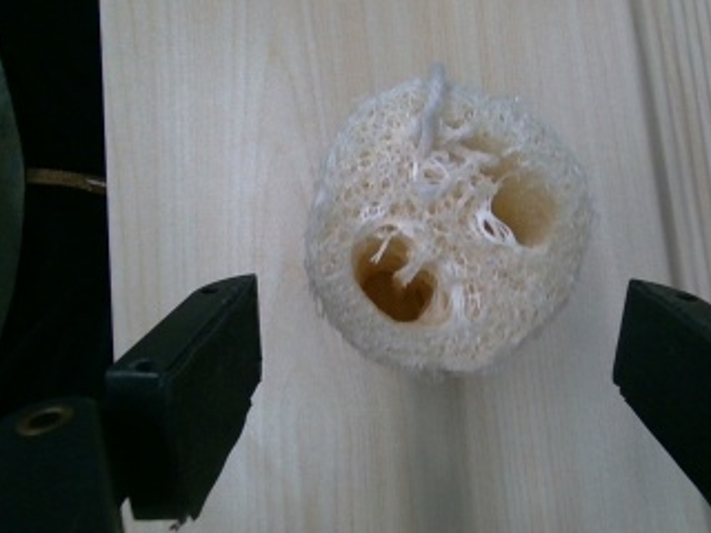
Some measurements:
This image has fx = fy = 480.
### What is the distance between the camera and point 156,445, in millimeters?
65 mm

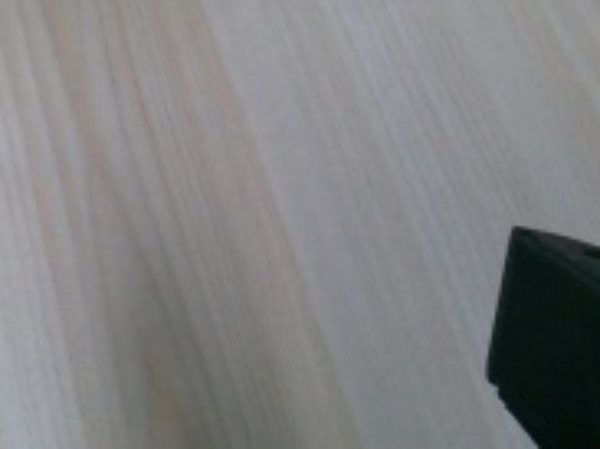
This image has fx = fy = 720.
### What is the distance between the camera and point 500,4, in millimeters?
192 mm

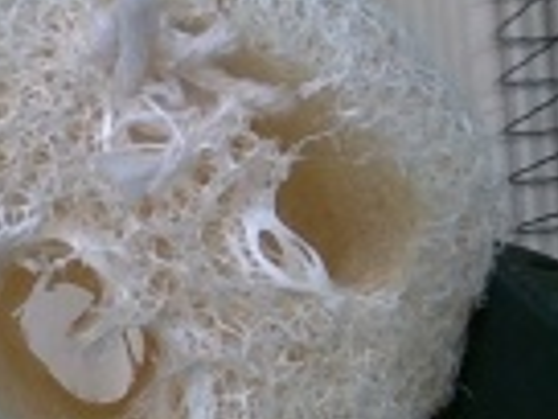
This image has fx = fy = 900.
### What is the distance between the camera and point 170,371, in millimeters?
72 mm

